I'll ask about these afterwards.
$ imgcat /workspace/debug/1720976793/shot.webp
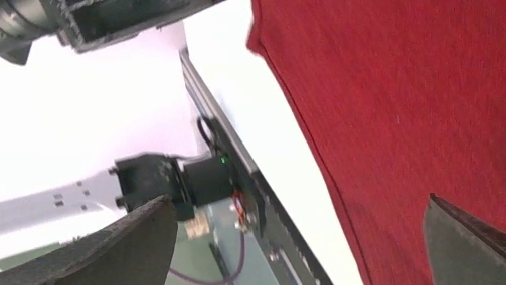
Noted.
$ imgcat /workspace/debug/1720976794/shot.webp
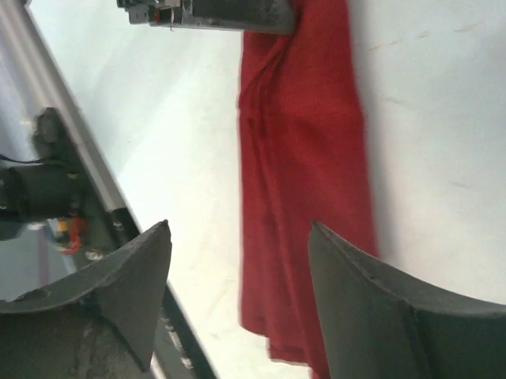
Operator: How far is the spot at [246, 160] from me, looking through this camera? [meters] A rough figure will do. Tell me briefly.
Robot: The scene depth at the spot at [246, 160] is 0.26 m.
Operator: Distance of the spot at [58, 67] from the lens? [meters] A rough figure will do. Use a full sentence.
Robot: The estimated depth of the spot at [58, 67] from the camera is 0.39 m.
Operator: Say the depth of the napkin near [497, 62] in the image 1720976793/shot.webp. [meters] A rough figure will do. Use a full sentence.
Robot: Seen from the camera, the napkin near [497, 62] in the image 1720976793/shot.webp lies at a depth of 0.14 m.
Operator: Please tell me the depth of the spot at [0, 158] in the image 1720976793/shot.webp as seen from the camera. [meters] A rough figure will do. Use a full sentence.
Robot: The range from the camera to the spot at [0, 158] in the image 1720976793/shot.webp is 0.81 m.
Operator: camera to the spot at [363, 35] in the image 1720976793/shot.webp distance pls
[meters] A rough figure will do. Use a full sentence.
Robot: The estimated depth of the spot at [363, 35] in the image 1720976793/shot.webp from the camera is 0.21 m.
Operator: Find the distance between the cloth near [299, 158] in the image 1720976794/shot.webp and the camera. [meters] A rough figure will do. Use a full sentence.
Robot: The camera's distance to the cloth near [299, 158] in the image 1720976794/shot.webp comes out to 0.23 m.
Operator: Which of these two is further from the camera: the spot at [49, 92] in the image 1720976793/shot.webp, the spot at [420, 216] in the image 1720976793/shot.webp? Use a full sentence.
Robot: Out of the spot at [49, 92] in the image 1720976793/shot.webp and the spot at [420, 216] in the image 1720976793/shot.webp, the one further from the camera is the spot at [49, 92] in the image 1720976793/shot.webp.
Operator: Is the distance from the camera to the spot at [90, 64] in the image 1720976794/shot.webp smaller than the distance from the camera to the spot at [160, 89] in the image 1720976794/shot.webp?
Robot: Nope
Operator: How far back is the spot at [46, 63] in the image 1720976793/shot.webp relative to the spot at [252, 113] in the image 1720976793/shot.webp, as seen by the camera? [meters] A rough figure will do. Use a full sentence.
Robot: Relative to the camera, the spot at [46, 63] in the image 1720976793/shot.webp is deeper than the spot at [252, 113] in the image 1720976793/shot.webp by 0.29 m.
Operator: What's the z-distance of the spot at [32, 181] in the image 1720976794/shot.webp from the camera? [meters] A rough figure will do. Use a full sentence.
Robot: The spot at [32, 181] in the image 1720976794/shot.webp appears at a camera distance of 0.34 m.
